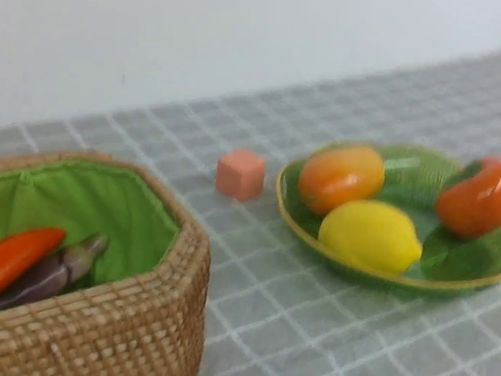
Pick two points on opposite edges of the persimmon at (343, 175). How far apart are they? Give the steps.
Actual size ~ 9.2 cm
Edge pixels: (299, 192), (383, 161)
Size in the image = sqrt((383 - 299)**2 + (192 - 161)**2) = 90 px
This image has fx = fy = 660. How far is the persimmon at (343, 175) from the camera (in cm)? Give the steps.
Distance from the camera = focal length * actual size / size in the image = 660 * 9.2 / 90 = 67.5 cm
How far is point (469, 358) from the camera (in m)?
0.528
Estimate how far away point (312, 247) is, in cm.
57.2
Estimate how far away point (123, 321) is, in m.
0.349
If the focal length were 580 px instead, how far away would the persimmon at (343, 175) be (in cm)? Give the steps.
Distance from the camera = focal length * actual size / size in the image = 580 * 9.2 / 90 = 59.3 cm
